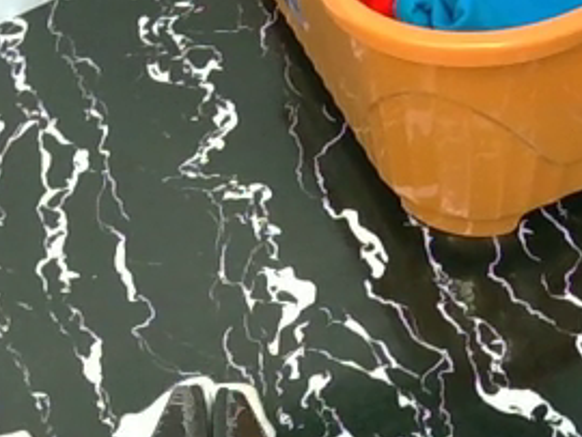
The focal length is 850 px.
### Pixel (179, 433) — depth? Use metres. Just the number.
0.117

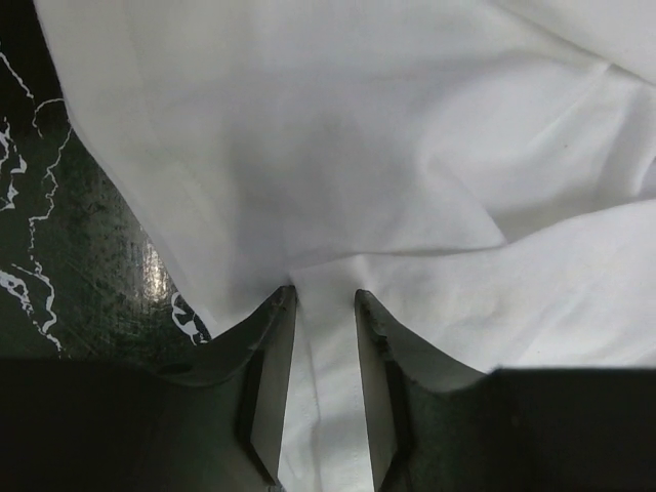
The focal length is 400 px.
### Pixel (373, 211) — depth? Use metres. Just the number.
0.148

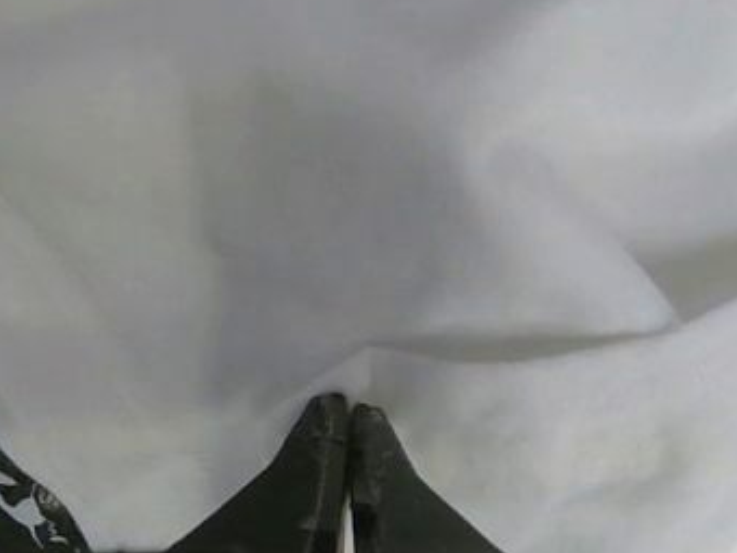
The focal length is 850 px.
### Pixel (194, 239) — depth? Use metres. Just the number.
0.141

